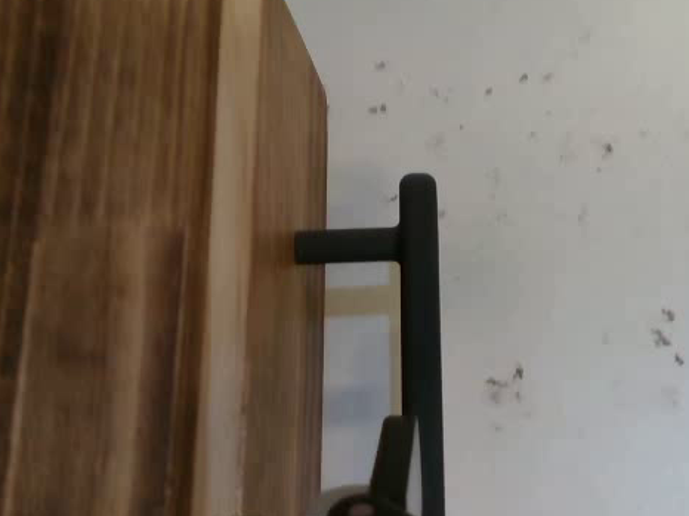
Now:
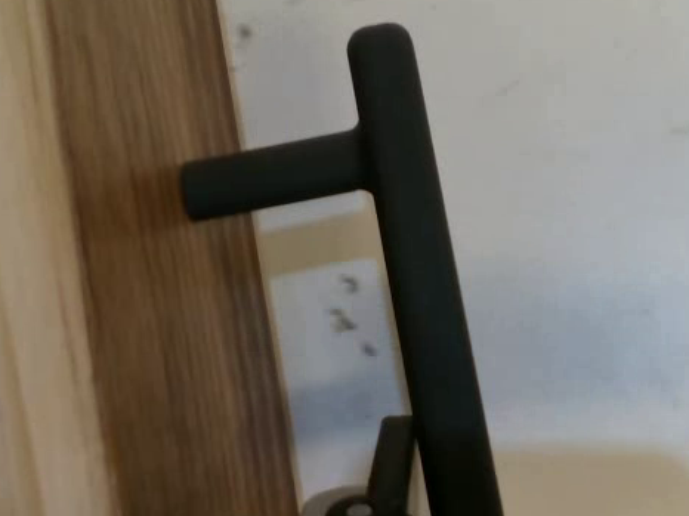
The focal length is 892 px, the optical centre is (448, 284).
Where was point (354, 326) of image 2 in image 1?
[667, 341]
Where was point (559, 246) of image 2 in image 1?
out of view
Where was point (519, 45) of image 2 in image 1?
out of view
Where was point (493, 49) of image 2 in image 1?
out of view
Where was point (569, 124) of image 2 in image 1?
out of view
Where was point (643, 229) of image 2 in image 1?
out of view
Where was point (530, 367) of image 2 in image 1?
out of view
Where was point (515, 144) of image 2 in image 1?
out of view
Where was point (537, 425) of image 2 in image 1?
out of view
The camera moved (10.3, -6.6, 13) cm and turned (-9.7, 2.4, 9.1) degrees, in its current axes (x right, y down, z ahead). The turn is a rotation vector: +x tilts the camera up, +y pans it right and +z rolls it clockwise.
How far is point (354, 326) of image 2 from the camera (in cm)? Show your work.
In image 1: (667, 341)
Lens distortion: small
With the camera's turn undone = (667, 341) rotated by (9.7, -2.4, -9.1) degrees = (623, 158)
Shift in x = 623 - 354 = 269 px
Pixels from centre = 623 - 448 = 175 px
Depth = (focal length · move right - pixels from centre · move ahead) / shift = (892 · 10.3 - 175 · 13) / 269 = (9187.6 - 2275) / 269 = 6912.6 / 269 = 25.7 cm
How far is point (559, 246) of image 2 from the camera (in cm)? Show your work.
In image 1: out of view, so can't triangulate
Depth by eye ≈ 25.3 cm
